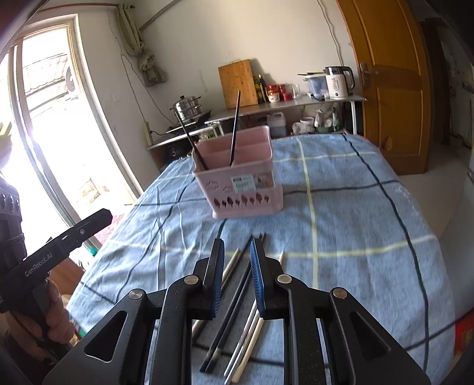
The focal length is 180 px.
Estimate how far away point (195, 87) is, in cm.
154.8
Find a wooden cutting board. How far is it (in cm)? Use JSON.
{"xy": [236, 75], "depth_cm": 136.5}
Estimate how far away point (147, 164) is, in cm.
155.4
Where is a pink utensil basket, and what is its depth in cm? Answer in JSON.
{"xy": [244, 189], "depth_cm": 32.4}
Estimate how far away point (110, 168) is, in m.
1.397
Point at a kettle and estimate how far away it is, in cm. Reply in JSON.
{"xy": [336, 80], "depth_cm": 87.3}
